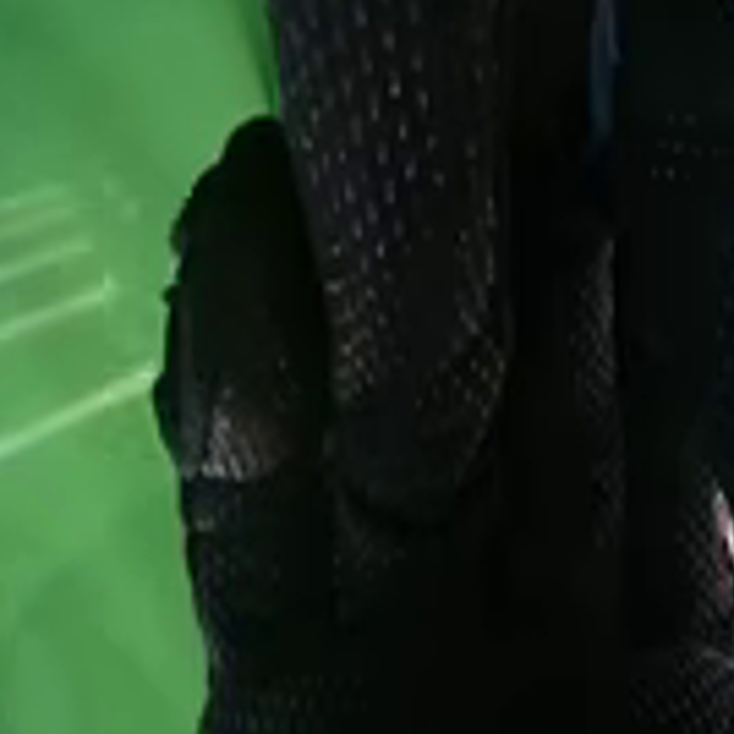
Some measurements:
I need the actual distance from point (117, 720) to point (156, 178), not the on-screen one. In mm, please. about 621 millimeters
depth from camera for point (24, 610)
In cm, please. about 124.1 centimeters
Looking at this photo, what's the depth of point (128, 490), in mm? about 1288 millimeters
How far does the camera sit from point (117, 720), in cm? about 135.7 centimeters
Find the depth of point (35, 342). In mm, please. about 1175 millimeters
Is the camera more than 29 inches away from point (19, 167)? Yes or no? yes
